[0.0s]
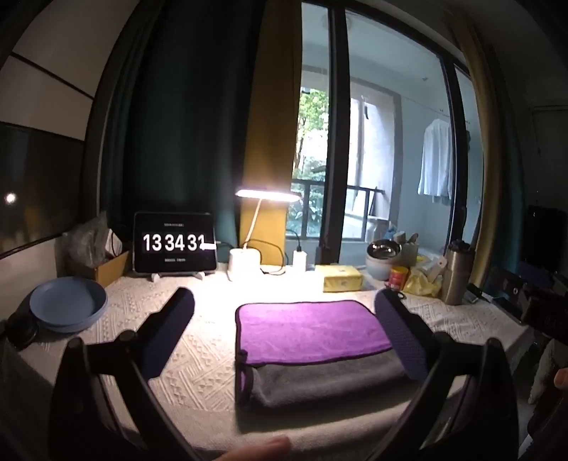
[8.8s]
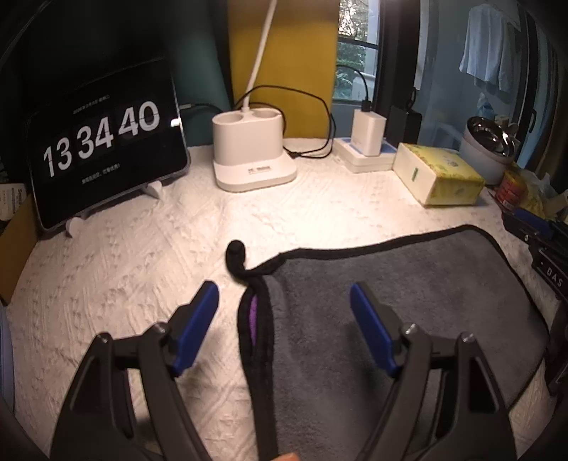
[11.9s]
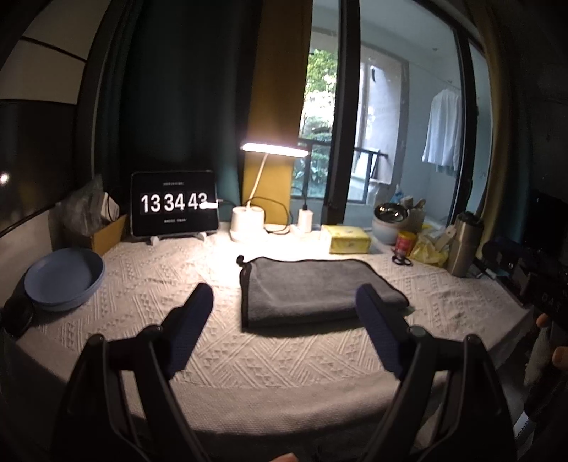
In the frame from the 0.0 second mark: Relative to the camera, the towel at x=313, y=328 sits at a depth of 38.6 cm.
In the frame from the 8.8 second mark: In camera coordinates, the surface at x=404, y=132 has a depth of 26.7 cm.
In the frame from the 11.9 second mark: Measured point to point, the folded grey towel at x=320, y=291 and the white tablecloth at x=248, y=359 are 18.6 cm apart.
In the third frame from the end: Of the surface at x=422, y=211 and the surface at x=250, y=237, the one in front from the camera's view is the surface at x=250, y=237.
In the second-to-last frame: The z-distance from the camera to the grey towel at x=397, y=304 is 13.5 cm.
